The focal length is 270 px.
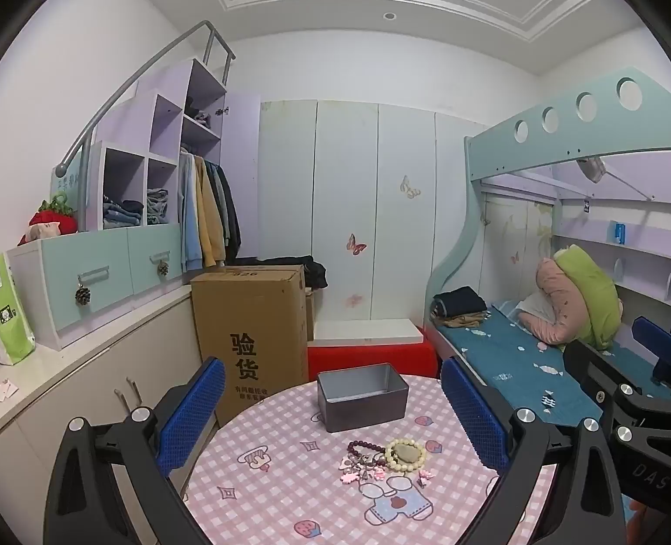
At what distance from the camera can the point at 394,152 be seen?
5.300 feet

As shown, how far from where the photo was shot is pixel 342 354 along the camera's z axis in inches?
57.24

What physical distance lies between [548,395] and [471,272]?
1118mm

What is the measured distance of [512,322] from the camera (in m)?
1.527

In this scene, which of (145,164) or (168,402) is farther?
(145,164)

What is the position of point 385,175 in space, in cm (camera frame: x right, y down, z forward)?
(32.0, -62.8, 164.4)

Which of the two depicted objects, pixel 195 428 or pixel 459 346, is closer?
pixel 195 428

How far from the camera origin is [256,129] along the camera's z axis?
1.499 metres

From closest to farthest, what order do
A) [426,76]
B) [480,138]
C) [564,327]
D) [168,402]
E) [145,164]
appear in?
[168,402] → [145,164] → [564,327] → [480,138] → [426,76]

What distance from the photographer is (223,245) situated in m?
1.295

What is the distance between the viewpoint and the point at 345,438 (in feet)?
1.246

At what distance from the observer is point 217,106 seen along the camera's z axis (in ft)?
4.663

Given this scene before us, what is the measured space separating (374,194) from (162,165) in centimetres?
124.3

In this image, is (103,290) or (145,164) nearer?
(103,290)

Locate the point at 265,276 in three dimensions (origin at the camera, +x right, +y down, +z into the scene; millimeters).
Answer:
(-277, 16, 1046)

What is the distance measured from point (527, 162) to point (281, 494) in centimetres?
147.5

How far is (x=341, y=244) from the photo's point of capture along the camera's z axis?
1.722 m

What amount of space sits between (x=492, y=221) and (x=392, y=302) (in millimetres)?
948

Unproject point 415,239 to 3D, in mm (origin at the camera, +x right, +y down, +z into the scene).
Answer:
(526, -221, 1720)

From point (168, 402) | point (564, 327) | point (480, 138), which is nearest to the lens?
point (168, 402)

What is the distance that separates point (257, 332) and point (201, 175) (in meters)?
0.813

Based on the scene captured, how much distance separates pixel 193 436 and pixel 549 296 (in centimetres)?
181.2

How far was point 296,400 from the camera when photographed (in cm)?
48.3
